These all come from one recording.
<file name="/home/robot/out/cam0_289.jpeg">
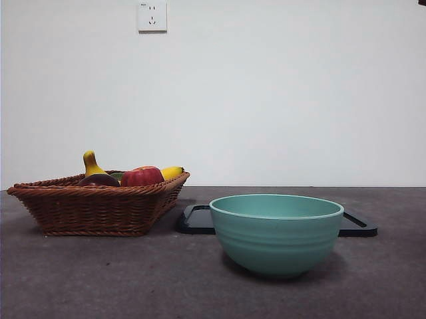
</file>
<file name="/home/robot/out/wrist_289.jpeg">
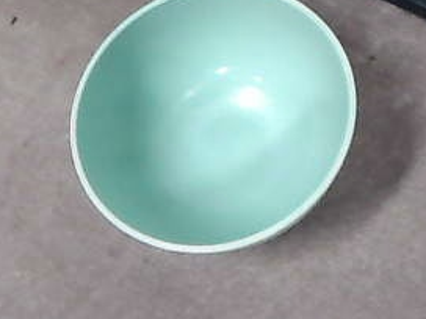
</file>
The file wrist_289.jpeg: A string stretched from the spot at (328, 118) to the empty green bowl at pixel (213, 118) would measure 7 centimetres.
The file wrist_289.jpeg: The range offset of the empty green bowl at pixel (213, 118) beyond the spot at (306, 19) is 5 centimetres.
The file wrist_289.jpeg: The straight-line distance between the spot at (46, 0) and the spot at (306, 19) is 17 centimetres.
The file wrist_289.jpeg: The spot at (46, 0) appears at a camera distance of 40 centimetres.
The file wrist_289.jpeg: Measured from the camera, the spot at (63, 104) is 38 centimetres away.
